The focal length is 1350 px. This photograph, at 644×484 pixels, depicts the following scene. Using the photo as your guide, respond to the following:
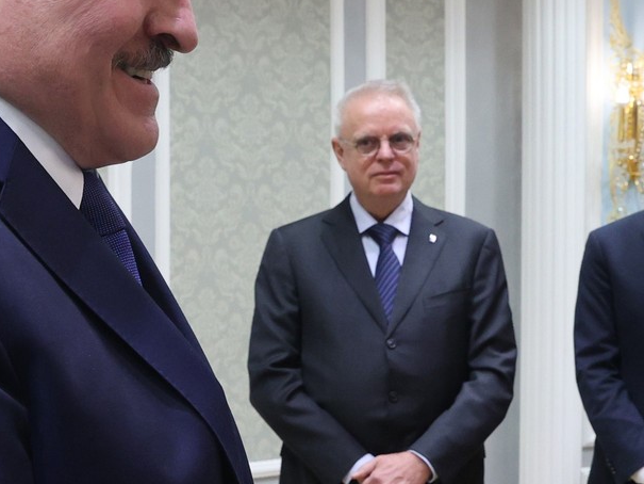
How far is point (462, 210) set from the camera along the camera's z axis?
579 cm

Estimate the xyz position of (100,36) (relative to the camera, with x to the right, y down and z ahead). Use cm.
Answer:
(-23, -21, 139)

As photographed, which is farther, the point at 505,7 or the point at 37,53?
the point at 505,7

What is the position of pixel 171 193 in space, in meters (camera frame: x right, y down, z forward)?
(-0.57, -0.18, 5.18)

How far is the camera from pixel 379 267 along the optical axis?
3916 mm

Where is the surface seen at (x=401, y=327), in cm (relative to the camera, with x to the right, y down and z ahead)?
(23, 24, 379)

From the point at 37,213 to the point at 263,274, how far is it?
2643 millimetres

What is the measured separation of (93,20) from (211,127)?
3.91 m

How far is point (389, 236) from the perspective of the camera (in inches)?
155

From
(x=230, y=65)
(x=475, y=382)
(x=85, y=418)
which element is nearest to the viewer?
(x=85, y=418)

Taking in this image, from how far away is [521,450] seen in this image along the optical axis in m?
5.73

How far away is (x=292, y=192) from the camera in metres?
5.47

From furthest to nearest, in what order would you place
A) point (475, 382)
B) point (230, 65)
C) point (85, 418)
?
point (230, 65), point (475, 382), point (85, 418)

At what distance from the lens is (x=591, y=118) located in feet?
19.5

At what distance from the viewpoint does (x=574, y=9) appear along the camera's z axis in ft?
18.6

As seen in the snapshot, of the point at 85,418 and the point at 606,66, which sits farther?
the point at 606,66

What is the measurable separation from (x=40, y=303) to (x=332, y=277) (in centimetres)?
263

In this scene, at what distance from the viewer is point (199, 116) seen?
17.2 feet

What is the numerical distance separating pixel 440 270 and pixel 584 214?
2134 mm

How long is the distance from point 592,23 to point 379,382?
2.84 metres

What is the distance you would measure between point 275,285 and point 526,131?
2189 millimetres

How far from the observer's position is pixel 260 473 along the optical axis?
530 cm

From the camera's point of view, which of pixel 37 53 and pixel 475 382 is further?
pixel 475 382
